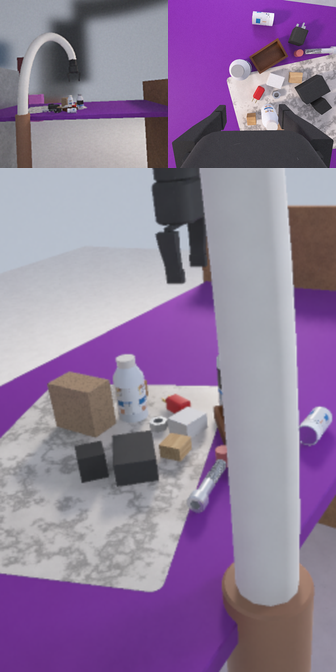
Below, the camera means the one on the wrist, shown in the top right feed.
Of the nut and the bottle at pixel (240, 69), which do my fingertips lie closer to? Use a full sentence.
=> Between the nut and the bottle at pixel (240, 69), the closer to the fingers is the bottle.
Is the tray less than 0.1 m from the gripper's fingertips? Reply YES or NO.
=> NO
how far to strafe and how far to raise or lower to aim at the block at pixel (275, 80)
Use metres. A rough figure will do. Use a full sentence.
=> The gripper is lined up with the block at pixel (275, 80) once it moves 0.07 m right and 0.01 m up.
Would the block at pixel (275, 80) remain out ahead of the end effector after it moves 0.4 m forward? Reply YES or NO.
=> NO
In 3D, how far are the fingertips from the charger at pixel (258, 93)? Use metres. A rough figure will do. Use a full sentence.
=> The Euclidean distance from the gripper fingertips to the charger at pixel (258, 93) is 0.21 m.
